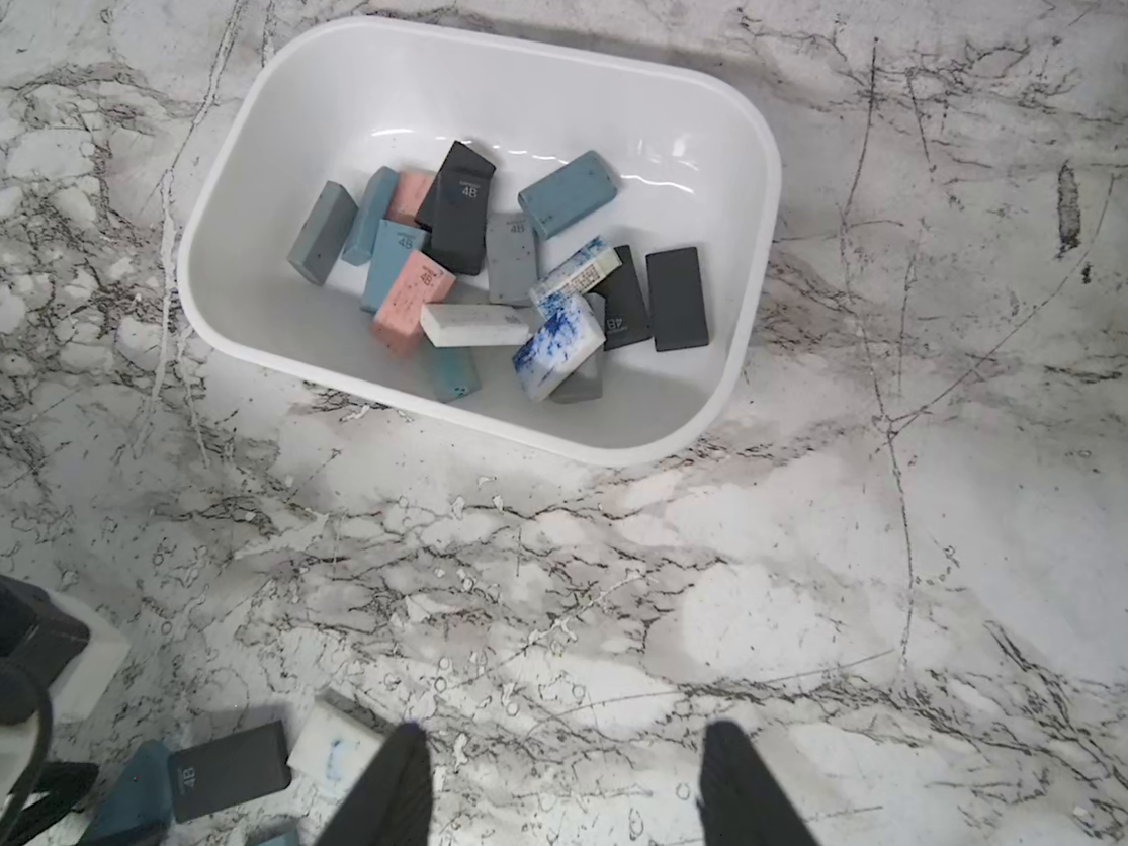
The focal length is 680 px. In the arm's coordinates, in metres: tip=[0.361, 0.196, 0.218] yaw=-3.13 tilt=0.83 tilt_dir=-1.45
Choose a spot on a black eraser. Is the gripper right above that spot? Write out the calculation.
Black eraser: pixel (226, 770)
Going straight down, the gripper lands at: (628, 697)
Offset right in the picture ≈ -0.173 m
Offset up in the picture ≈ -0.029 m
Picture right, in the arm's axes = (cos(yaw), sin(yaw)) = (cos(-3.13), sin(-3.13)) = (-1.000, -0.012)
Picture up, in the arm's axes = (-sin(yaw), cos(yaw)) = (0.012, -1.000)
Move = offset right * picture right + offset up * picture up = -0.173 * (-1.000, -0.012) + (-0.029) * (0.012, -1.000) = (0.173, 0.031) m
Goal = tip + move = (0.361, 0.196) + (0.173, 0.031) = (0.534, 0.227) m
Length of the move = sqrt(0.173^2 + 0.031^2) = 0.176 m
Lined up (within 0.02 m)? 0.176 >= 0.02, so no
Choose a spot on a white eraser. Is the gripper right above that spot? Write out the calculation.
White eraser: pixel (455, 323)
Going straight down, the gripper lands at: (628, 697)
Offset right in the picture ≈ -0.073 m
Offset up in the picture ≈ 0.147 m
Picture right, in the arm's axes = (cos(yaw), sin(yaw)) = (cos(-3.13), sin(-3.13)) = (-1.000, -0.012)
Picture up, in the arm's axes = (-sin(yaw), cos(yaw)) = (0.012, -1.000)
Move = offset right * picture right + offset up * picture up = -0.073 * (-1.000, -0.012) + 0.147 * (0.012, -1.000) = (0.075, -0.146) m
Goal = tip + move = (0.361, 0.196) + (0.075, -0.146) = (0.436, 0.050) m
Length of the move = sqrt(0.075^2 + (-0.146)^2) = 0.164 m
Lined up (within 0.02 m)? 0.164 >= 0.02, so no
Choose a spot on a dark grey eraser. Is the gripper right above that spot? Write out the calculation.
Dark grey eraser: pixel (327, 227)
Going straight down, the gripper lands at: (628, 697)
Offset right in the picture ≈ -0.148 m
Offset up in the picture ≈ 0.205 m
Picture right, in the arm's axes = (cos(yaw), sin(yaw)) = (cos(-3.13), sin(-3.13)) = (-1.000, -0.012)
Picture up, in the arm's axes = (-sin(yaw), cos(yaw)) = (0.012, -1.000)
Move = offset right * picture right + offset up * picture up = -0.148 * (-1.000, -0.012) + 0.205 * (0.012, -1.000) = (0.150, -0.203) m
Goal = tip + move = (0.361, 0.196) + (0.150, -0.203) = (0.511, -0.007) m
Length of the move = sqrt(0.150^2 + (-0.203)^2) = 0.252 m
Lined up (within 0.02 m)? 0.252 >= 0.02, so no
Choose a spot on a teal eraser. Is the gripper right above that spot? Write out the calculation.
Teal eraser: pixel (381, 184)
Going straight down, the gripper lands at: (628, 697)
Offset right in the picture ≈ -0.119 m
Offset up in the picture ≈ 0.223 m
Picture right, in the arm's axes = (cos(yaw), sin(yaw)) = (cos(-3.13), sin(-3.13)) = (-1.000, -0.012)
Picture up, in the arm's axes = (-sin(yaw), cos(yaw)) = (0.012, -1.000)
Move = offset right * picture right + offset up * picture up = -0.119 * (-1.000, -0.012) + 0.223 * (0.012, -1.000) = (0.122, -0.222) m
Goal = tip + move = (0.361, 0.196) + (0.122, -0.222) = (0.483, -0.026) m
Length of the move = sqrt(0.122^2 + (-0.222)^2) = 0.253 m
Lined up (within 0.02 m)? 0.253 >= 0.02, so no
